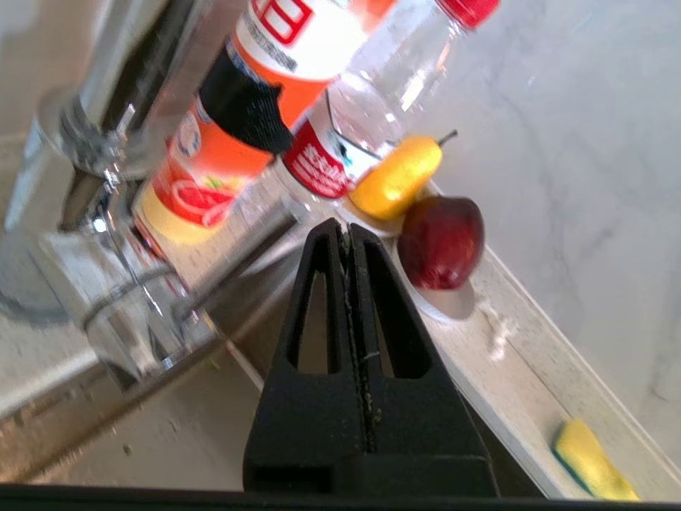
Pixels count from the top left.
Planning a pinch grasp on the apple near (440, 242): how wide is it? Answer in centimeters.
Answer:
Looks like 7.4cm.
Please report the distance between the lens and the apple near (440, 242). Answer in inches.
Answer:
The camera is 15.3in from the apple near (440, 242).
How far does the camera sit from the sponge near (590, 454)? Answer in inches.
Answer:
About 15.7in from the camera.
